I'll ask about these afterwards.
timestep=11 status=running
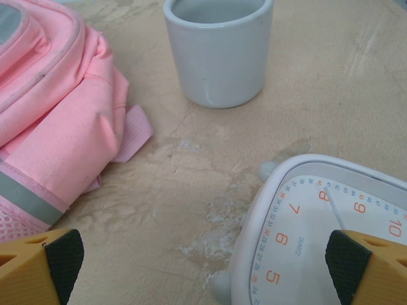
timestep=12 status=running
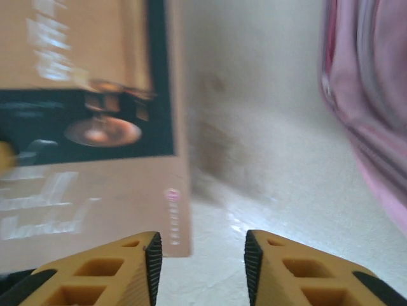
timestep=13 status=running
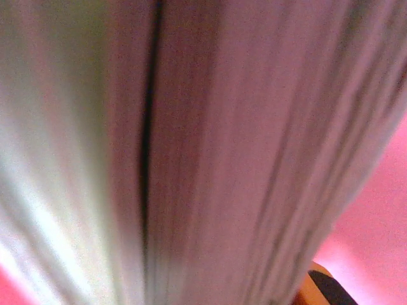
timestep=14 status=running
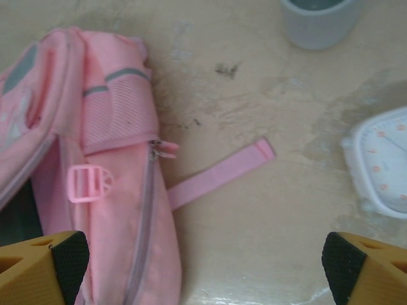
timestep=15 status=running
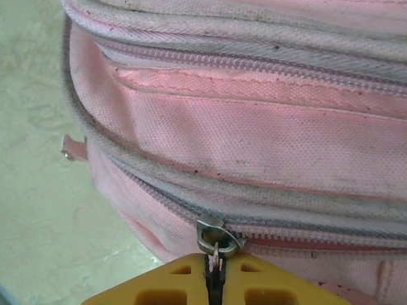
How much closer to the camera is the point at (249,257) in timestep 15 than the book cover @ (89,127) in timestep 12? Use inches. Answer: 1.9 inches.
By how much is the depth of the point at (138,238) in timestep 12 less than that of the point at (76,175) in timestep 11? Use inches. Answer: 2.7 inches.
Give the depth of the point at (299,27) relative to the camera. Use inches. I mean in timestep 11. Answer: 10.8 inches.
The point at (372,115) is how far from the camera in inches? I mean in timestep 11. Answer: 7.5 inches.
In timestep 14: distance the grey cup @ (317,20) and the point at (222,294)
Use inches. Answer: 12.1 inches.
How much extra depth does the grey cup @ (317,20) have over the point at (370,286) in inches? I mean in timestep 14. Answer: 5.8 inches.
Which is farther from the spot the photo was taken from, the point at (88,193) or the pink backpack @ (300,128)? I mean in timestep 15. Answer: The point at (88,193).
